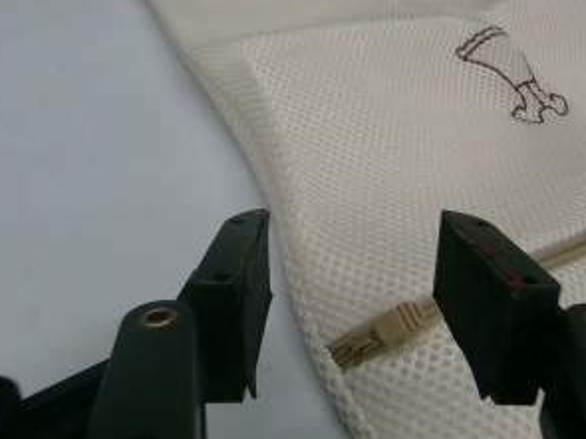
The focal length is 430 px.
From where this photo was taken, how far away is the emblem at (513, 74) in meters? Roughly is fine.
0.27m
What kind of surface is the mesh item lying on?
A plain, pale, smooth surface
Now find how far the zipper at (378, 332) is from the emblem at (513, 74). I need it in meters. Roughly is fine.
0.21m
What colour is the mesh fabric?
White or cream
How far would I have to move to get from pixel (412, 211) to pixel (14, 14) in a straight line in meters? Roughly is fine.
0.27m
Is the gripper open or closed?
Open
Looking from the camera, how much further away is pixel (102, 96) than pixel (412, 211) in meters? Roughly is fine.
0.03m
